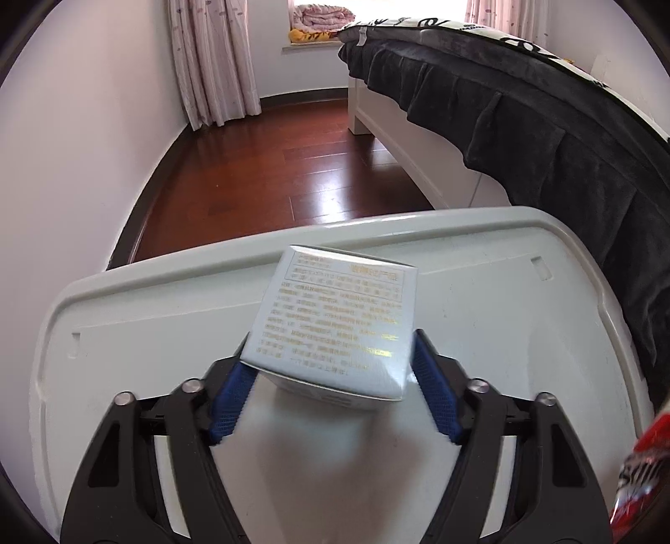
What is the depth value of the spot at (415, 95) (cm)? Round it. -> 45 centimetres.
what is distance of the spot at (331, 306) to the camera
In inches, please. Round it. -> 4 inches.
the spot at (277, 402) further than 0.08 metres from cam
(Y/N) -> Y.
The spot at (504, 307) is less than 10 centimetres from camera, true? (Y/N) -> N.
